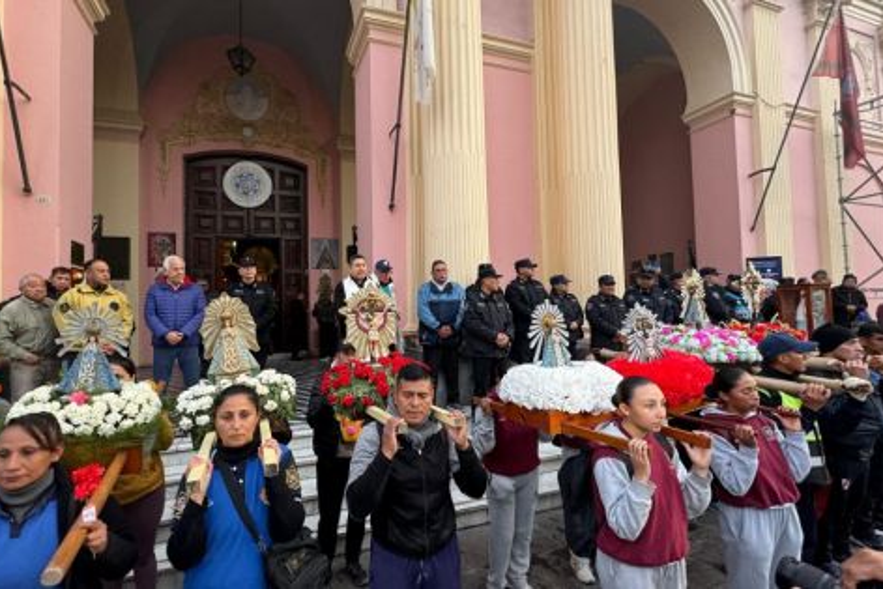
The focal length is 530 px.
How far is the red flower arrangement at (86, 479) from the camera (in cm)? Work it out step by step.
Endpoints: (86, 464), (86, 499)
True span: about 15.9 cm
Span in the image = 499 - 464 = 35 px
Depth = focal length * true span / span in the image = 530 * 15.9 / 35 = 240.8 cm
